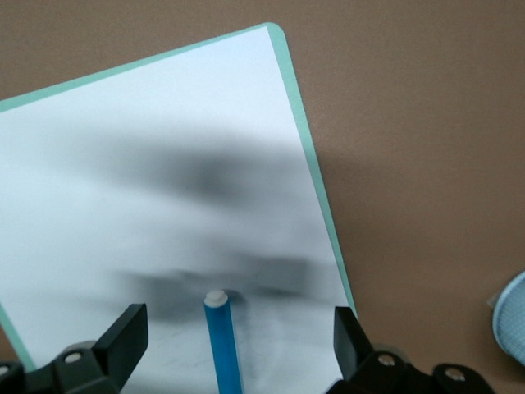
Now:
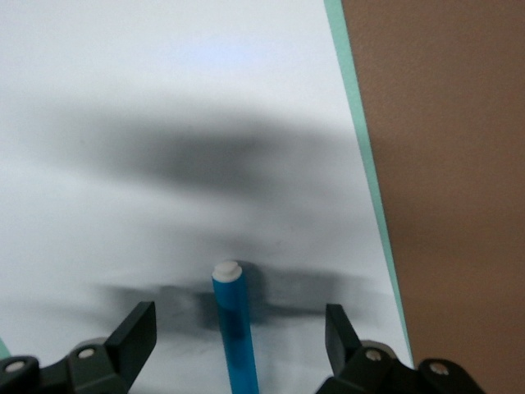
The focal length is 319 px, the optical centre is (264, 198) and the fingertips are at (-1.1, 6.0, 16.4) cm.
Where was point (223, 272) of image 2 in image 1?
[213, 299]
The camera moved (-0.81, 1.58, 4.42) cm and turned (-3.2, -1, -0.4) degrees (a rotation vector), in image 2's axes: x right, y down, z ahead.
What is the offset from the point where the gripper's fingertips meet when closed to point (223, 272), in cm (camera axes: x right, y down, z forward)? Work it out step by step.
Match in image 1: (213, 299)
Lens distortion: small
Without the rotation = (213, 299) rotated by (3.2, 1, 0.4) degrees = (219, 279)
Shift in y = 279 - 272 = 7 px, too small to triangulate
Depth ~ 16.2 cm
Right of the camera = (x - centre x) * depth / focal length = (223 - 264) * 16.2 / 319 = -2.1 cm
Down from the camera = (y - centre y) * depth / focal length = (272 - 198) * 16.2 / 319 = 3.8 cm
Offset = (right, down, depth) - fingertips = (-2.1, 3.8, 16.2) - (-1.1, 6.0, 16.4) = (-1.0, -2.2, -0.2) cm
If I closed now, would that point be between the fingertips? no
